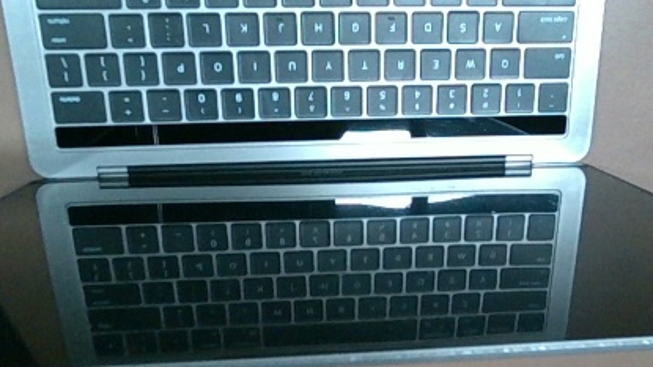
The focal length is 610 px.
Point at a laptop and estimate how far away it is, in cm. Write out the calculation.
Pixel: (306, 68)
Endpoints: (21, 107), (593, 107)
Span in pixels = 593 − 21 = 572 px
Real span ≈ 30.4 cm
Depth = focal length × real span ÷ span in pixels = 610 × 30.4 ÷ 572 = 32.4 cm
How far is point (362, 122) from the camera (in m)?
0.33
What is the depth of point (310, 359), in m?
0.16
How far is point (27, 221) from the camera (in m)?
0.27
